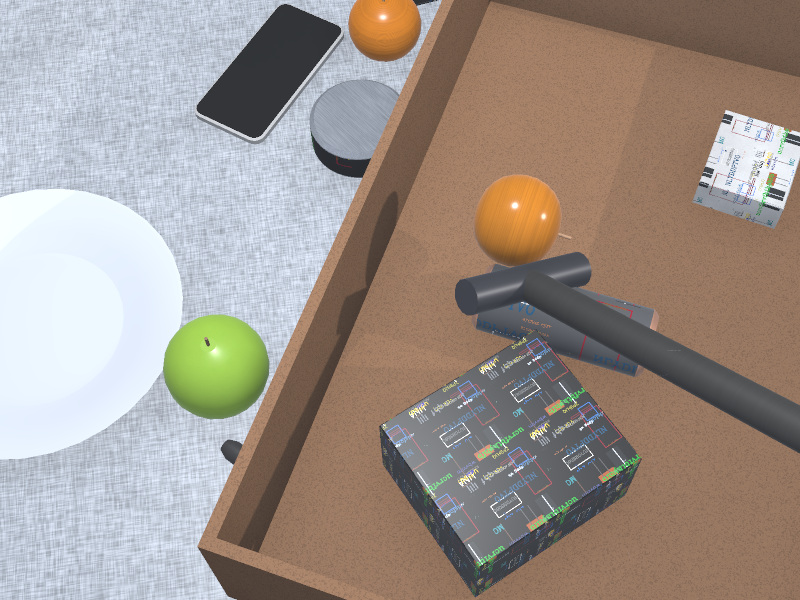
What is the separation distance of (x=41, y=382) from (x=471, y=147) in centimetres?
40.5

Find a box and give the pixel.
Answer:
(507,460)

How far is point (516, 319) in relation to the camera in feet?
2.756

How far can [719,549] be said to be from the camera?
796 mm

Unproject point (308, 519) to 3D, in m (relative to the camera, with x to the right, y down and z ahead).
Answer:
(-0.066, 0.159, 0.814)

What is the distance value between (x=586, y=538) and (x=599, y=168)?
0.324 m

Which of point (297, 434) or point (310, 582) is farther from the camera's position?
point (297, 434)

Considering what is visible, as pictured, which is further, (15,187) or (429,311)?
(15,187)

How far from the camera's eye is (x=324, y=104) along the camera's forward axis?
3.140 feet

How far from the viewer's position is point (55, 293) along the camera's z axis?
35.77 inches

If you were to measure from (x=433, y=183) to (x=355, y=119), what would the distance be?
3.35 inches

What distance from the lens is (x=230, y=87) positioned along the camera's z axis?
1003mm

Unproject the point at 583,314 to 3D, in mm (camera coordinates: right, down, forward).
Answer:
(126, 10, 769)

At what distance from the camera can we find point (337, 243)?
2.589 ft

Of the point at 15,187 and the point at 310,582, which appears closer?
the point at 310,582

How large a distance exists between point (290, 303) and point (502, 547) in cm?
28.4

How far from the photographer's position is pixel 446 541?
0.769 m

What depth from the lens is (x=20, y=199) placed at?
93.2 centimetres
